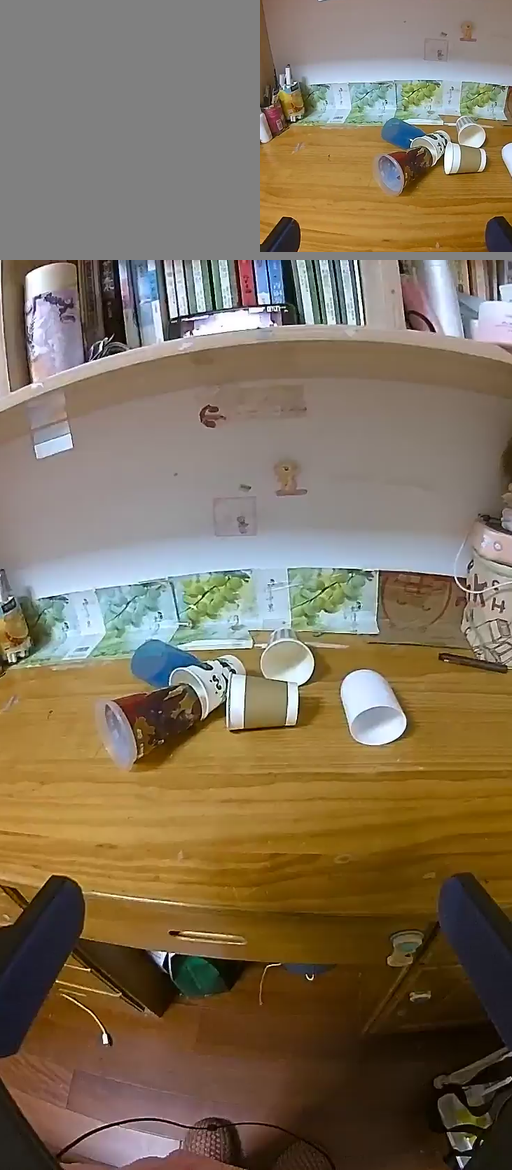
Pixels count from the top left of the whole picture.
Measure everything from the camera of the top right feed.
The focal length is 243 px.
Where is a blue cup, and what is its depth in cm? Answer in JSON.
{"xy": [399, 132], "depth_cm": 59.4}
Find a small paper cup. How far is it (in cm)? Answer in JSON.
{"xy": [470, 132], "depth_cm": 57.8}
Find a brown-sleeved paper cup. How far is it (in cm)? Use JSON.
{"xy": [464, 158], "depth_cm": 49.2}
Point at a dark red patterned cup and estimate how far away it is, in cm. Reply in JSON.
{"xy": [403, 167], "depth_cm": 45.4}
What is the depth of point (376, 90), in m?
0.76
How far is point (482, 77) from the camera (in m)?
0.68
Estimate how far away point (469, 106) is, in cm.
74.8
